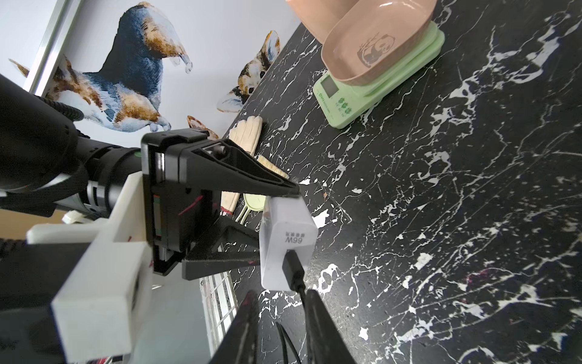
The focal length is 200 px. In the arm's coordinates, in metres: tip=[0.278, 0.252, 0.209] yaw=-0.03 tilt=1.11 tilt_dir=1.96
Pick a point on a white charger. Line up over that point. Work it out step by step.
White charger: at (288, 231)
Where the gripper would land: (394, 304)
Gap right in the image ~ -0.003 m
Gap up in the image ~ 0.033 m
Image right, in the arm's axes = (cos(yaw), sin(yaw)) = (cos(-0.03), sin(-0.03)) = (1.000, -0.030)
Image up, in the arm's axes = (-sin(yaw), cos(yaw)) = (0.030, 1.000)
Move = gap right * image right + gap up * image up = -0.003 * (1.000, -0.030) + 0.033 * (0.030, 1.000) = (-0.002, 0.033) m
New position = tip + move = (0.278, 0.252) + (-0.002, 0.033) = (0.276, 0.285) m
Distance to move = sqrt((-0.002)**2 + 0.033**2) = 0.033 m
Lined up to begin with (within 0.02 m)? 0.033 >= 0.02, so no
